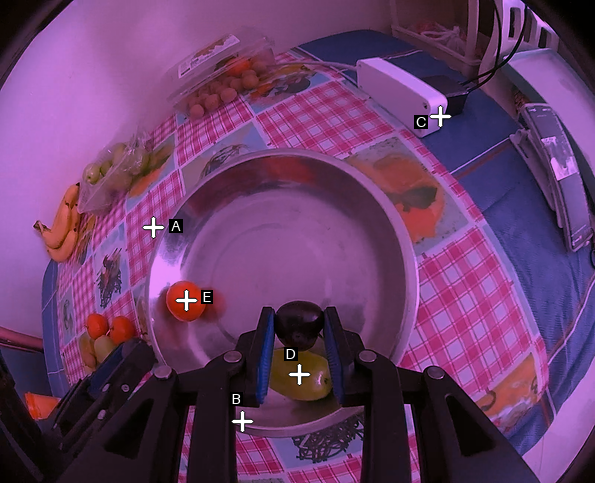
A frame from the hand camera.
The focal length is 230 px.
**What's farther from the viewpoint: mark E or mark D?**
mark E

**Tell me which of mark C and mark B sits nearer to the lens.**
mark B

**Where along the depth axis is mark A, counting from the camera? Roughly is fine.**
10 in

